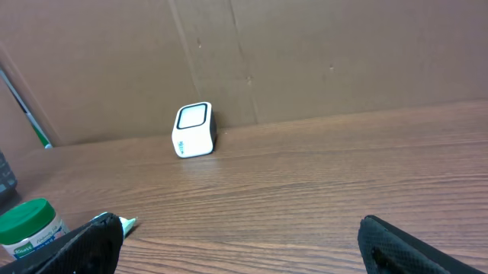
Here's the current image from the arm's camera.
* **lateral correction for the green-lidded jar at <33, 225>:** left
* **the green-lidded jar at <33, 225> depth along approach from fingertips:** 18 cm
